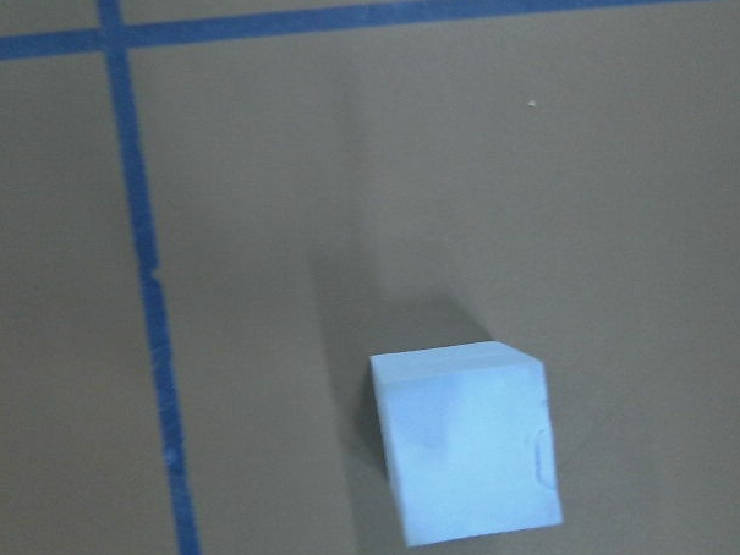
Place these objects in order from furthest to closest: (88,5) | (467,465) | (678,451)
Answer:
(678,451) > (88,5) > (467,465)

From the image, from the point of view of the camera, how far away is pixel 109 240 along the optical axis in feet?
0.836

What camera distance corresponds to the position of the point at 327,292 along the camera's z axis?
263 millimetres

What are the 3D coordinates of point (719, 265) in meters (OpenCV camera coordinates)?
(0.170, -0.006, 0.275)

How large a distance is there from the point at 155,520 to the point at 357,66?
22.9 cm

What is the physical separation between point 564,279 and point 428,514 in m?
0.128

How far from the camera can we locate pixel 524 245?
268 mm

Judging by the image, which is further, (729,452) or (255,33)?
(729,452)

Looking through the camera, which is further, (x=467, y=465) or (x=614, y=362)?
(x=614, y=362)

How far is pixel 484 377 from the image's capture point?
0.207m

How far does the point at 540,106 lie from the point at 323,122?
0.331 ft

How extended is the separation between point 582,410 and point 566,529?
0.059 meters

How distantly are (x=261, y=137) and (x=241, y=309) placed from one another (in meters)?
0.079

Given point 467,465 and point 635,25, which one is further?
point 635,25

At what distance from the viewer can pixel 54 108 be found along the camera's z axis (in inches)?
9.85

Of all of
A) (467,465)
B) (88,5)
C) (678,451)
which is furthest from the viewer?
(678,451)

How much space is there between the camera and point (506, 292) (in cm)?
26.9

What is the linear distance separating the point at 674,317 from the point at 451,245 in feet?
0.377

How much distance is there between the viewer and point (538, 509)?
8.27 inches

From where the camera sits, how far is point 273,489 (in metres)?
0.265

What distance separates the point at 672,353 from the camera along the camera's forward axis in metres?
0.275

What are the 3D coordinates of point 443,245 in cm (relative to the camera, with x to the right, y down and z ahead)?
(3.4, -1.5, 26.5)

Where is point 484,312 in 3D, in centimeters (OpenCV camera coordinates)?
(5.4, 1.7, 26.9)
